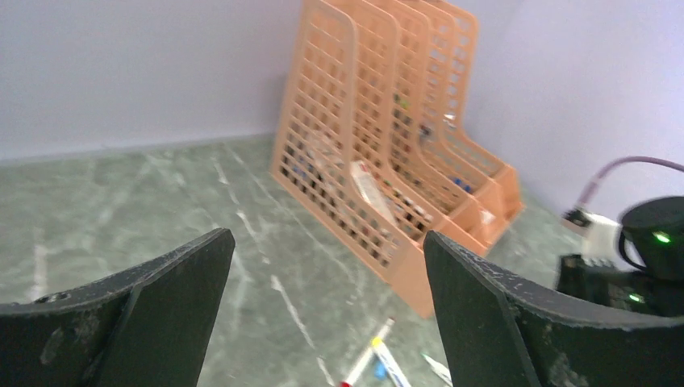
[request] Tell me how far into the scene the point at 484,364 sits, measured from the camera. (Unit: centimeters) Number only.
[reply] 8.6
[request] Does the point at 327,55 fall at a range of less than 100 centimeters from the camera? Yes or no?
[reply] Yes.
[request] Please determine how far apart the point at 409,133 and the point at 185,58 are. (Unit: centimeters) Number only.
[reply] 35.0
[request] Order the point at 452,351 and the point at 343,138 by distance to the camera: which is closest?
[reply] point at 452,351
[request] What's the 3D distance the point at 452,351 to the point at 343,138? (Unit: centimeters) Number only.
[reply] 35.0
